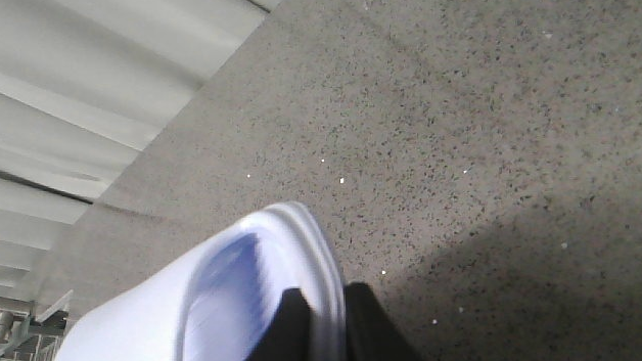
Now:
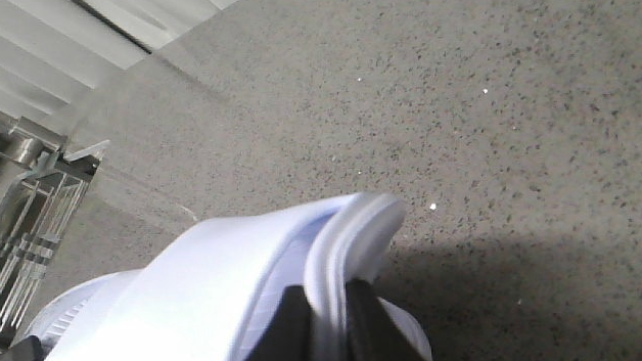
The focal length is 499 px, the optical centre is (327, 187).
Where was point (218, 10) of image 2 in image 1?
[139, 152]
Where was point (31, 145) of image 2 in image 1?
[2, 319]
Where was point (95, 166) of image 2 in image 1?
[65, 318]
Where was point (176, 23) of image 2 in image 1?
[107, 172]
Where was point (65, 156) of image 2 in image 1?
[36, 319]
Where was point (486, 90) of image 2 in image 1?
[323, 160]
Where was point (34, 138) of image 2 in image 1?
[3, 312]
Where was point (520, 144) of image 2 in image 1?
[347, 189]
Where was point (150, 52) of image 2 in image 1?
[92, 202]
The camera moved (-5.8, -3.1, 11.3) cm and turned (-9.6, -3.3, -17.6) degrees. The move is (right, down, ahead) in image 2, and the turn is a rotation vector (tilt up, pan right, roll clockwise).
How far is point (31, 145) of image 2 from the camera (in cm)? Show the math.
In image 1: (2, 319)
Lens distortion: small
Without the rotation = (2, 319) rotated by (9.6, 3.3, 17.6) degrees = (34, 137)
Disparity in y = 137 - 145 = -8 px, too small to triangulate
Depth by eye ≈ 99.4 cm
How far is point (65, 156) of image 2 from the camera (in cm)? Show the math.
In image 1: (36, 319)
Lens distortion: small
Without the rotation = (36, 319) rotated by (9.6, 3.3, 17.6) degrees = (64, 147)
Disparity in y = 147 - 156 = -9 px, too small to triangulate
Depth by eye ≈ 96.7 cm
